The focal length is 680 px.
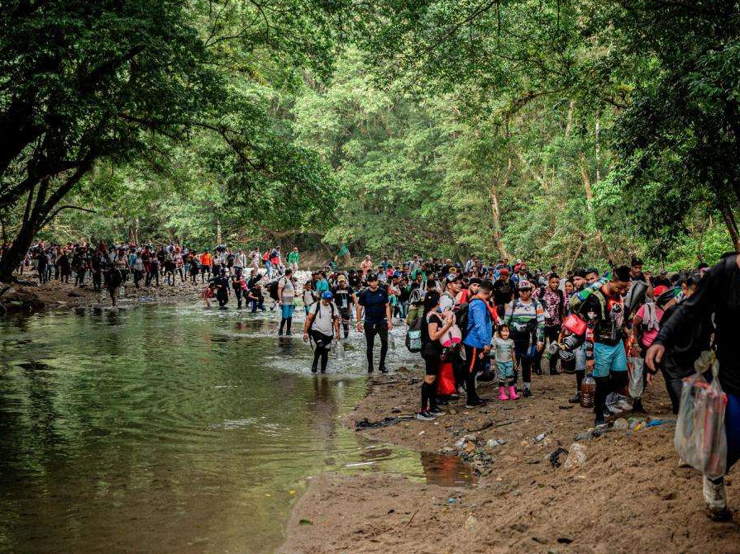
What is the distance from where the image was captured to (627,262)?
26.2 meters

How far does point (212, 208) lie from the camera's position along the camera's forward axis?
166ft

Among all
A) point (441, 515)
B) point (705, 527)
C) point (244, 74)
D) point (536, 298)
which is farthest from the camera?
point (244, 74)

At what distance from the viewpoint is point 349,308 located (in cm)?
1818

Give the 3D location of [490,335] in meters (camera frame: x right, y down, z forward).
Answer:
(1.90, 0.92, 10.60)

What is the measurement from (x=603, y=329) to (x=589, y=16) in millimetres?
9532

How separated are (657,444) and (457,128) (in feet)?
86.2

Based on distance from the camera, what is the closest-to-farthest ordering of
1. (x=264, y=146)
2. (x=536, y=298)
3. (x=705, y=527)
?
(x=705, y=527)
(x=536, y=298)
(x=264, y=146)

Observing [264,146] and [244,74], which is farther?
[244,74]

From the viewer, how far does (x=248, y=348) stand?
686 inches

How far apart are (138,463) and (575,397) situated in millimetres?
6253

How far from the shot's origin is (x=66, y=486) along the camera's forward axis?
23.2ft

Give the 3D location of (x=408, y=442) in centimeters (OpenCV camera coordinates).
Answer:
(52, 217, 891)

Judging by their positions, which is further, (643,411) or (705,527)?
(643,411)

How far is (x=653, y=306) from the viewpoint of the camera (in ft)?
29.2

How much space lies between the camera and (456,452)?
27.5ft

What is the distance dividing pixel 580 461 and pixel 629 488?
4.82 ft

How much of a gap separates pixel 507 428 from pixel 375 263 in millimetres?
40894

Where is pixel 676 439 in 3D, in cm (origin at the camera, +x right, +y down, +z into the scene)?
(188, 100, 409)

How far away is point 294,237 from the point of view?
57.9 m

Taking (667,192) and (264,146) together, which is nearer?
(667,192)

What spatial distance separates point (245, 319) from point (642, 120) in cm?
1667

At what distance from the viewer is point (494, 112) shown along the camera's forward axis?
21796 millimetres
